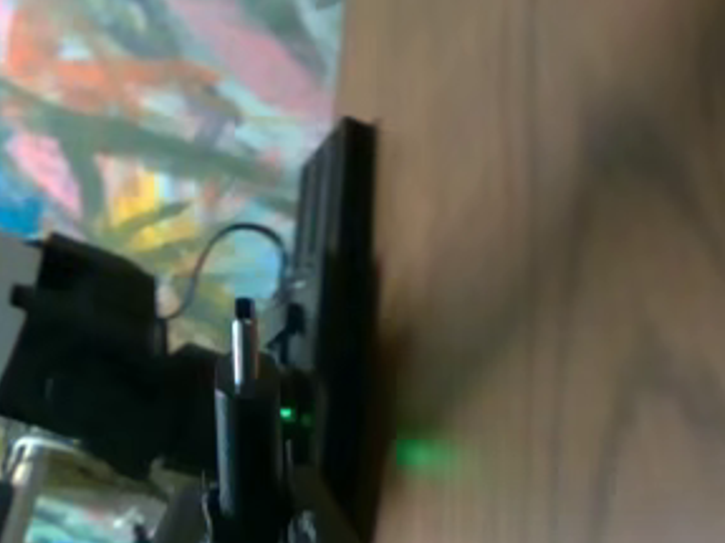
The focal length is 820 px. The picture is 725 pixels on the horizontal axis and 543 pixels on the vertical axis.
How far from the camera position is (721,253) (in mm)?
246

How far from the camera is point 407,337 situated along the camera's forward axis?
1.271 ft

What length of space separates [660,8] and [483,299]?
123mm

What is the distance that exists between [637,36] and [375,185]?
19.3 centimetres

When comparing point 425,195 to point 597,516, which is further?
point 425,195

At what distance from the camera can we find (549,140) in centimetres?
33.7

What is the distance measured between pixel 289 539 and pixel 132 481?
1.003 feet

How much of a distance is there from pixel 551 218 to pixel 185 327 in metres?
1.20

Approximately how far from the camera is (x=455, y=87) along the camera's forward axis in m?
0.42

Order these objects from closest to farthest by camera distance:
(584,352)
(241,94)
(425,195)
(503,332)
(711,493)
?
(711,493), (584,352), (503,332), (425,195), (241,94)

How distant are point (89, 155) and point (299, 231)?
0.69 metres

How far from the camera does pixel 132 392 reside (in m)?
0.34

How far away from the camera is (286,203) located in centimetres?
115.4

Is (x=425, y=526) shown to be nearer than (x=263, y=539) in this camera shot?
No

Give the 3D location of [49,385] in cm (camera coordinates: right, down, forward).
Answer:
(-12.8, 4.7, 32.2)

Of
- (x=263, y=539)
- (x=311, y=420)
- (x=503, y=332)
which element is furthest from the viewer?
(x=311, y=420)

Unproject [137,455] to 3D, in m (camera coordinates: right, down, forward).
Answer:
(-0.096, 0.079, 0.344)

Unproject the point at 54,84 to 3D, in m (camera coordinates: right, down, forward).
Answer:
(-0.386, -0.235, 0.976)

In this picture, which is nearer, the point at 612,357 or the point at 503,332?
the point at 612,357

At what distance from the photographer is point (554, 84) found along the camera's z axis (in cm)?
34.8

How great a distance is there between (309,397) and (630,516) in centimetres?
18.1

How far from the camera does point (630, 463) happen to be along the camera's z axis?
24.9 centimetres

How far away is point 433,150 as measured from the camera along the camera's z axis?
425 millimetres
